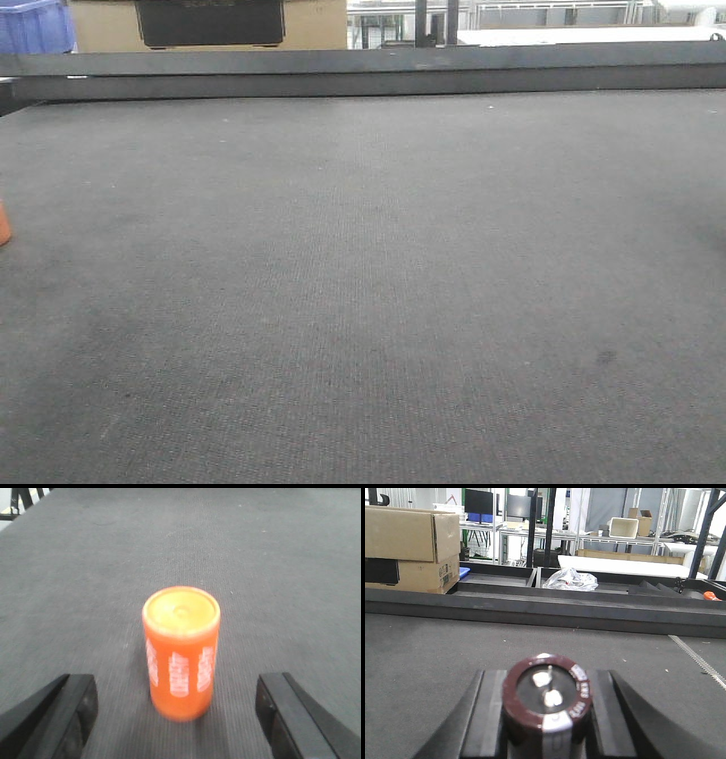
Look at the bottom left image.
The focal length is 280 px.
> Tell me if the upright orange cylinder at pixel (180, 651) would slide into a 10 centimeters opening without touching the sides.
yes
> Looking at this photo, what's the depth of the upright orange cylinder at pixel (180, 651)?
~14.7 centimeters
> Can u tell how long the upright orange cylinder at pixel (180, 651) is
~8.7 centimeters
